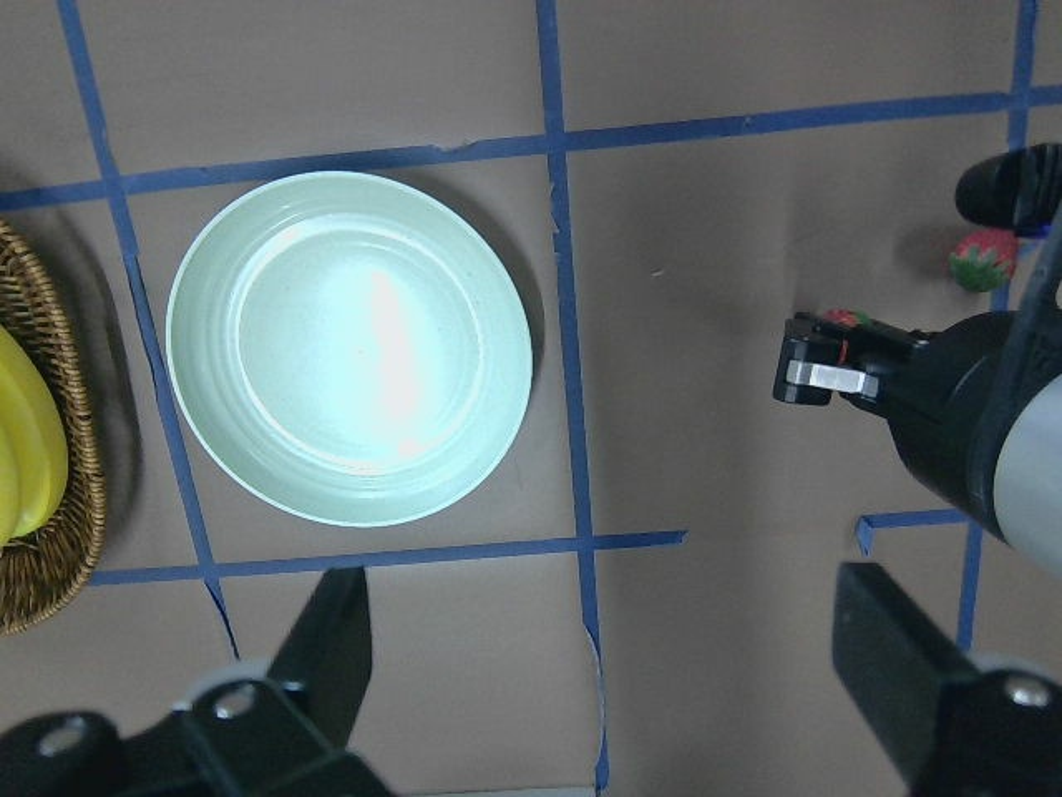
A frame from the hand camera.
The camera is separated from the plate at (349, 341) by 43.5 cm.
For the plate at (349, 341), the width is 19.6 cm.
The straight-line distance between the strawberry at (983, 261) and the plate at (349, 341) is 33.8 cm.
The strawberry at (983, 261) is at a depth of 39.7 cm.
